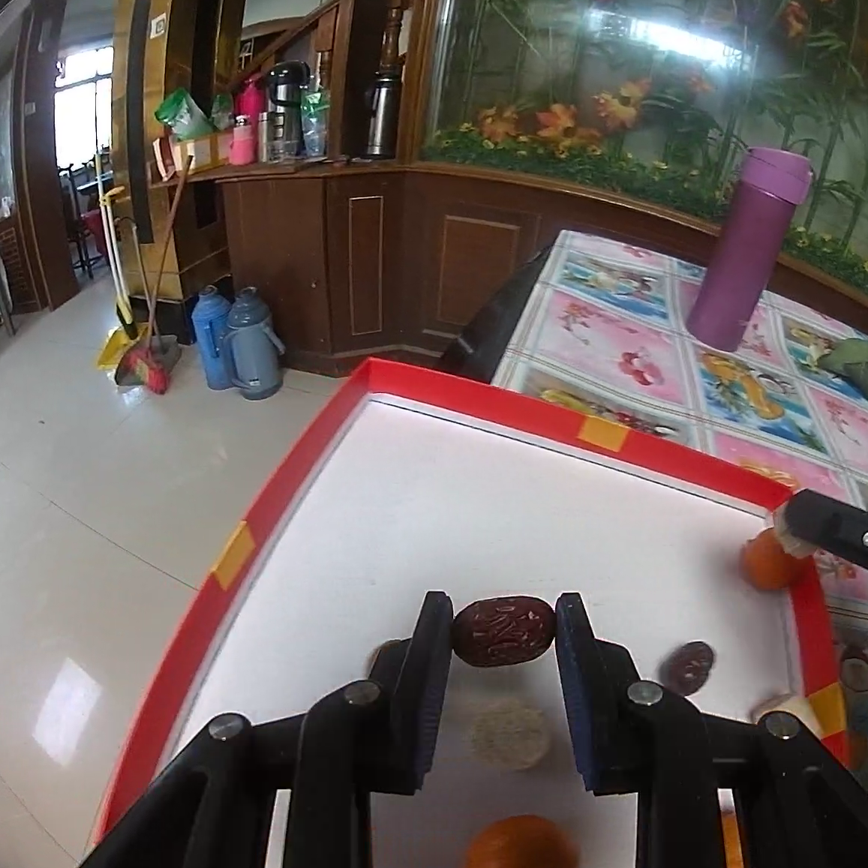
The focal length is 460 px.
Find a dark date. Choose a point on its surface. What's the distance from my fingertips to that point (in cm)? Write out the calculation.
Where the fingertips would meet: at (502, 605), depth ≈ 13.1 cm
Dark date: at (494, 632), depth ≈ 11.4 cm
Ahead = object depth − fingertip depth = 11.4 − 13.1 = -1.7 cm
Right of the fingertips ≈ -0.2 cm
Down from the fingertips ≈ 0.3 cm
Straight-line distance = √(ahead² + right² + down²) = √((-1.7)² + (-0.2)² + 0.3²) = 1.7 cm
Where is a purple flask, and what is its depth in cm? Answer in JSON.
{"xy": [777, 178], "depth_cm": 28.9}
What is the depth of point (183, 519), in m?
1.060
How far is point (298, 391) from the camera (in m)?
1.478
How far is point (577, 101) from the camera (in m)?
0.926
